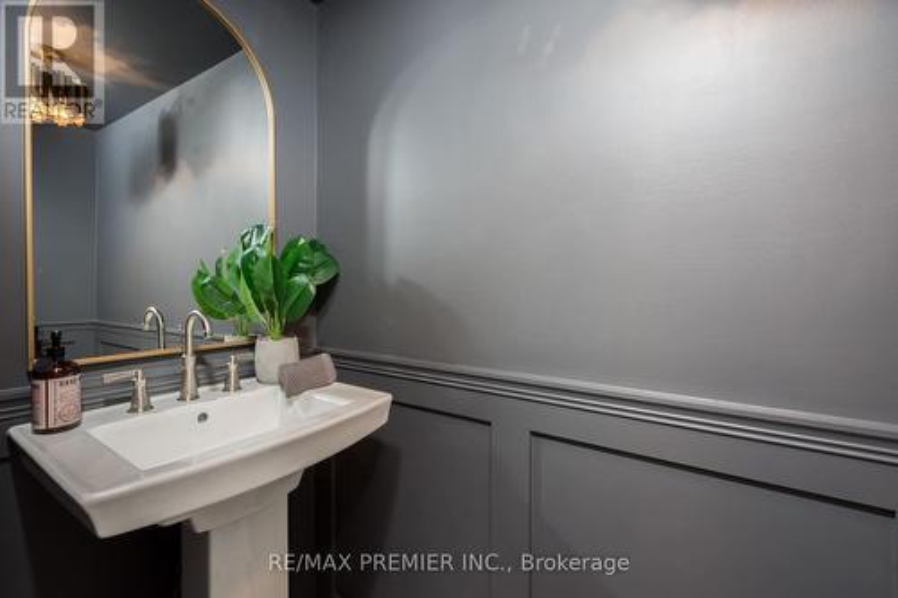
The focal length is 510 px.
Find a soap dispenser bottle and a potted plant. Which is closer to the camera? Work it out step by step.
Soap dispenser bottle: at (54, 390), depth ≈ 93.1 cm
Potted plant: at (266, 291), depth ≈ 122.6 cm
Comparison: 93.1 < 122.6
Closer to the camera: soap dispenser bottle
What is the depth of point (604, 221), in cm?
103.0
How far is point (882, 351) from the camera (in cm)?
81.0
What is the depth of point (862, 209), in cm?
81.8
